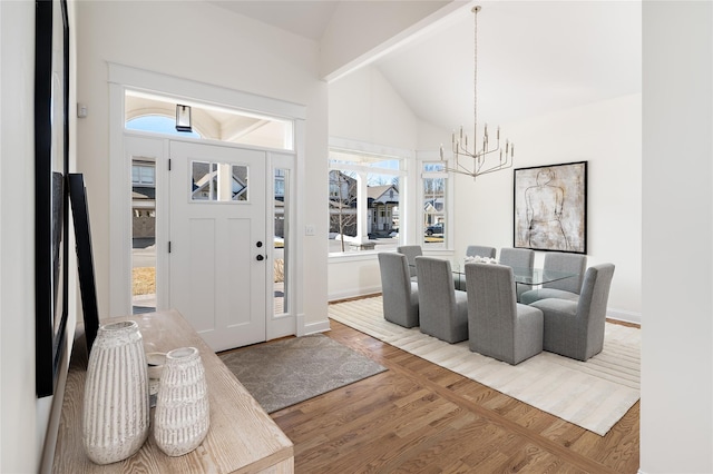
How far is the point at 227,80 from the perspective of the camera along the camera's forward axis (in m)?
3.38

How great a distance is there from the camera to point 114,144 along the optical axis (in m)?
2.86

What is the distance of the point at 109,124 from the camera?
2.83 meters

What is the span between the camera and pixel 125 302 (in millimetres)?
2951

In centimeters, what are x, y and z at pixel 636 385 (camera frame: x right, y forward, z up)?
(219, 281, -116)

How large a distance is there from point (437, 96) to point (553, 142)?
6.32 ft

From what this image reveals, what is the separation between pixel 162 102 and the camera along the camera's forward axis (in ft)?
10.6

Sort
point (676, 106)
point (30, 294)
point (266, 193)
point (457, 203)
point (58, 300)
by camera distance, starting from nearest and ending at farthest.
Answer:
point (30, 294) → point (58, 300) → point (676, 106) → point (266, 193) → point (457, 203)

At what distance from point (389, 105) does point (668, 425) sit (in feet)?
18.8

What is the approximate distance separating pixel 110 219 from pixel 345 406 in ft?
7.63

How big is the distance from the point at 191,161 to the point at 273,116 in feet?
3.17

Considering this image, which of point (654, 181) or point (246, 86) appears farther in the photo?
point (246, 86)

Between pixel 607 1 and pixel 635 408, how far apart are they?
3622 millimetres

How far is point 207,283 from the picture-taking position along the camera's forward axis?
3.40 m

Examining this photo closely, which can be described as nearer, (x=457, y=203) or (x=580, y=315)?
(x=580, y=315)

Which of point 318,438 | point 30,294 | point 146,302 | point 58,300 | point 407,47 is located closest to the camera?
point 30,294

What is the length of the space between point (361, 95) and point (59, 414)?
578 centimetres

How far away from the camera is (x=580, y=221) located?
16.3 feet

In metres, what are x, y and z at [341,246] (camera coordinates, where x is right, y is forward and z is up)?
(-0.26, 6.19, -0.16)

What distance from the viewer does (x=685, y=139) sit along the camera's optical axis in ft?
5.07

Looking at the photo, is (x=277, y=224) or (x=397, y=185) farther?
(x=397, y=185)

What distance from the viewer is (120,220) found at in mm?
2908

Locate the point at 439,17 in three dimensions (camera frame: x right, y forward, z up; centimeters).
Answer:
(64, 278, 169)
